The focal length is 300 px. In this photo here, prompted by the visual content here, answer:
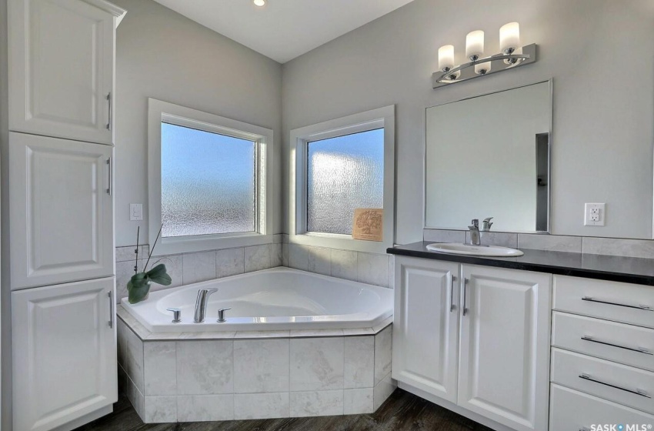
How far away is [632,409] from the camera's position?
3.76 feet

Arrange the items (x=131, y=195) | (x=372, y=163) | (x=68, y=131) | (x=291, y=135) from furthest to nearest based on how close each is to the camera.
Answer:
1. (x=291, y=135)
2. (x=372, y=163)
3. (x=131, y=195)
4. (x=68, y=131)

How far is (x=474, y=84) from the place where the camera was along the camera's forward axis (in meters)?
1.95

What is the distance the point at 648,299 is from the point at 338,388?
4.61 feet

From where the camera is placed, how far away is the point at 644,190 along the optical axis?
145 centimetres

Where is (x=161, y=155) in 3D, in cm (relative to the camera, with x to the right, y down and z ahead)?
(-127, -46, 229)

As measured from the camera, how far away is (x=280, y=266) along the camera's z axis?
3.12m

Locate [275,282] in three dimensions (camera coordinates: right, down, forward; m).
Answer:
(-0.49, 0.64, 2.86)

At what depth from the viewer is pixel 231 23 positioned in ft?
7.95

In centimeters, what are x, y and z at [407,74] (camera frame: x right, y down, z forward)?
(60, -106, 223)

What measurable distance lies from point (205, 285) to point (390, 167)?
1.77 meters

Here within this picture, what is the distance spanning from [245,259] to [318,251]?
0.69 m

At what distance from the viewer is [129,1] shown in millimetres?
2051

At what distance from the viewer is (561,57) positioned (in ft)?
5.40

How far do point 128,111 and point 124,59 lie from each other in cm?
34

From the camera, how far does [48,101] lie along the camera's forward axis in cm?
136

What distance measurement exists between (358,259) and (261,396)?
1.27 m

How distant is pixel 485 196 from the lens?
1.93 meters

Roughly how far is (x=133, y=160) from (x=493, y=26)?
2.55 m

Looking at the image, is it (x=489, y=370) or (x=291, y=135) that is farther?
(x=291, y=135)

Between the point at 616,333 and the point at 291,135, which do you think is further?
the point at 291,135

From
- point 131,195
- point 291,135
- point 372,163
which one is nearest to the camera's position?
point 131,195

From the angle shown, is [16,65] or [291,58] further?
[291,58]
